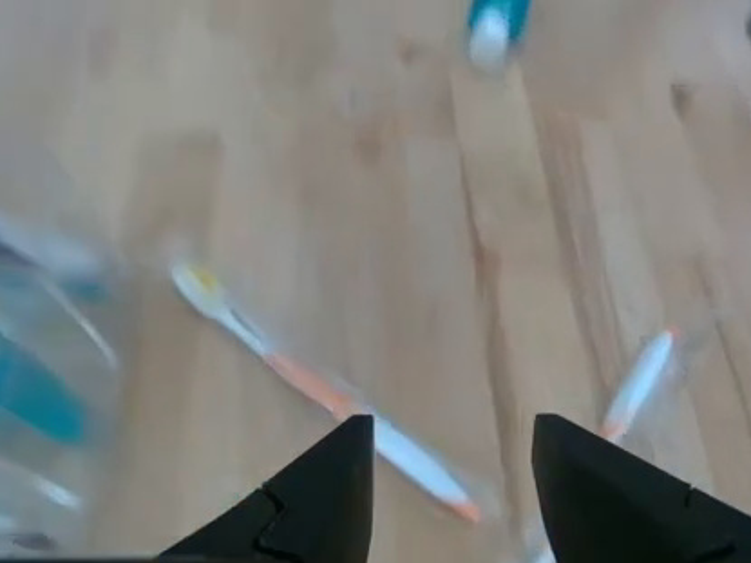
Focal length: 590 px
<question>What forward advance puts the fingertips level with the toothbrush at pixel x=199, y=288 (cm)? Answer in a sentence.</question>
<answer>Moving straight along its axis, the tool tip reaches the level of the toothbrush at pixel x=199, y=288 after 17.6 centimeters.</answer>
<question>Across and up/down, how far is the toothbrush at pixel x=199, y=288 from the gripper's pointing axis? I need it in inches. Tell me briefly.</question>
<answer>It's 4.1 inches left and 0.9 inches down.</answer>
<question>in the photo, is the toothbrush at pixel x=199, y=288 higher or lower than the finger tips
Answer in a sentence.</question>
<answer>In the photo, the toothbrush at pixel x=199, y=288 appears higher than the finger tips.</answer>
